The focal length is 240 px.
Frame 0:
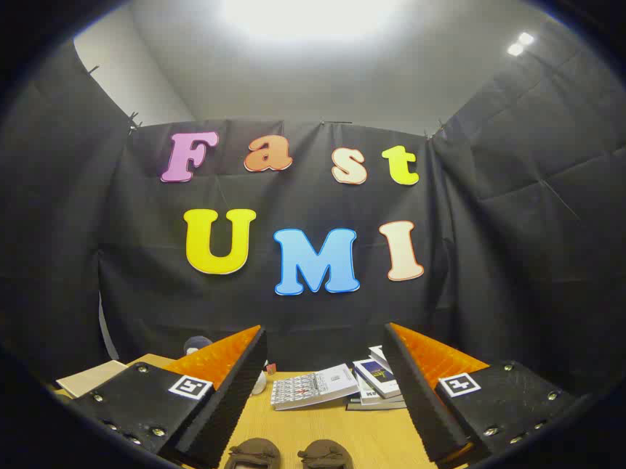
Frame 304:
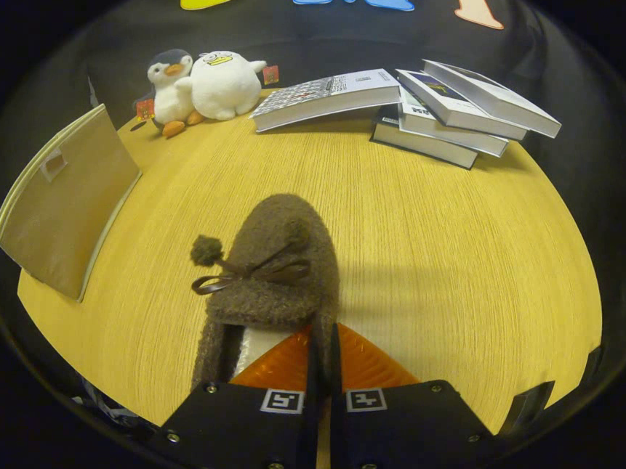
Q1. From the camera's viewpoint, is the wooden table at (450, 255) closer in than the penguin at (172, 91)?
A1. yes

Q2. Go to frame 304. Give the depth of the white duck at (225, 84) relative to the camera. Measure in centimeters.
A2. The camera is separated from the white duck at (225, 84) by 34.6 cm.

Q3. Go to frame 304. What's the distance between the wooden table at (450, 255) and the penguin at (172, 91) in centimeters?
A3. The vector from the wooden table at (450, 255) to the penguin at (172, 91) has a length of 57.2 cm.

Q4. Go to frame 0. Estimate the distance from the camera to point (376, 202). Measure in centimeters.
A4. Measured from the camera, point (376, 202) is 108.5 cm away.

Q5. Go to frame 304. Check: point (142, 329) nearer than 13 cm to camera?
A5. no

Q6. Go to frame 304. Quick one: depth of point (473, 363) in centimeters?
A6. Point (473, 363) has a depth from the camera of 14.7 cm.

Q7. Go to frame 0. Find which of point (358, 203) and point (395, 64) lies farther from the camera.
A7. Between point (358, 203) and point (395, 64), the object deeper in the scene is point (395, 64).

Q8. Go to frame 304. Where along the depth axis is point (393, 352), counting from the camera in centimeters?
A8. The distance between the camera and point (393, 352) comes out to 16.7 cm.

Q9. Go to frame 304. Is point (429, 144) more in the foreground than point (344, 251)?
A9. no

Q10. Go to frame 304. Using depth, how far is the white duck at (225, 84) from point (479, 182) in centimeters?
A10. Going straight from the white duck at (225, 84) to point (479, 182) covers 47.9 cm.

